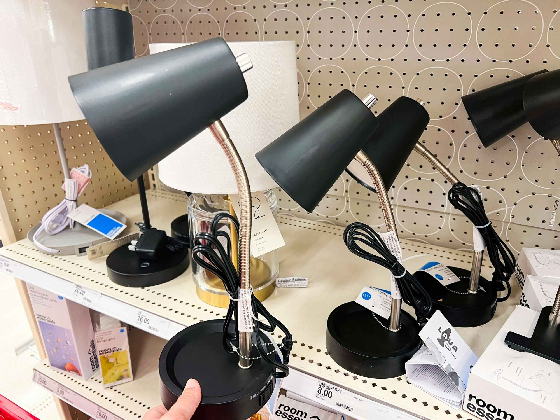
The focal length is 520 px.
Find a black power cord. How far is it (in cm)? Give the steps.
Location: (231, 283)
Endpoints: (204, 232), (281, 376)
Span in the image = √((281 - 204)² + (376 - 232)²) = 163 px
Actual span ≈ 20.5 cm
Distance = focal length × actual span / span in the image = 520 × 20.5 / 163 = 65.4 cm
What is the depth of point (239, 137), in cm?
69.6
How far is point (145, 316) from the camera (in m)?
0.85
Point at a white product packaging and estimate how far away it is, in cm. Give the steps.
Location: (442, 362)
Endpoints: (436, 311), (448, 405)
Span in the image = √((448 - 436)² + (405 - 311)²) = 95 px
Actual span ≈ 12.1 cm
Distance = focal length × actual span / span in the image = 520 × 12.1 / 95 = 66.2 cm
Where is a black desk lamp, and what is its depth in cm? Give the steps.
Location: (307, 186)
Endpoints: (316, 110), (385, 377)
Span in the image = √((385 - 316)² + (377 - 110)²) = 276 px
Actual span ≈ 30.5 cm
Distance = focal length × actual span / span in the image = 520 × 30.5 / 276 = 57.5 cm
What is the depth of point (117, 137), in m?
0.47
